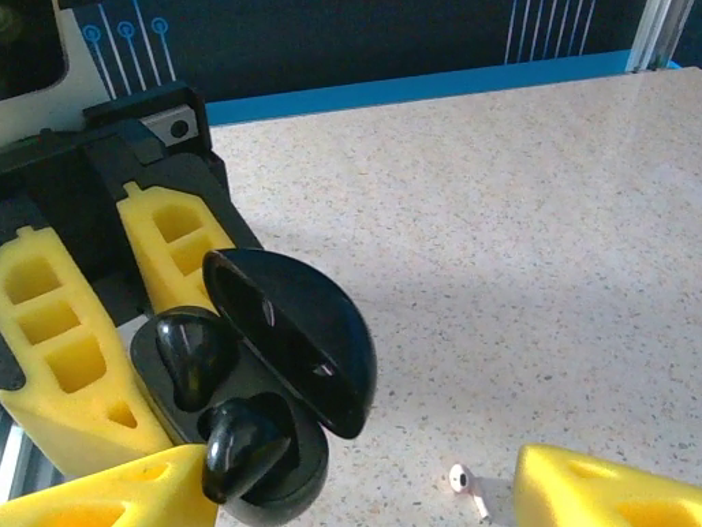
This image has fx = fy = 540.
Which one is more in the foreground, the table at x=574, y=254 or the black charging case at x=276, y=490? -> The black charging case
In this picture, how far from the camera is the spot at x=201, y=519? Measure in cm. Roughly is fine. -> Approximately 9 cm
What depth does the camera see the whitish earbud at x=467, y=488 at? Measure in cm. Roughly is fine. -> Approximately 30 cm
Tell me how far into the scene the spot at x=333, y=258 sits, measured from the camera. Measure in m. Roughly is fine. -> Approximately 0.45 m
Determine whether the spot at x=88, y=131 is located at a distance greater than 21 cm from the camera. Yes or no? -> No
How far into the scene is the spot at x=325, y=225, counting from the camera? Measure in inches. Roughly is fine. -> Approximately 19 in
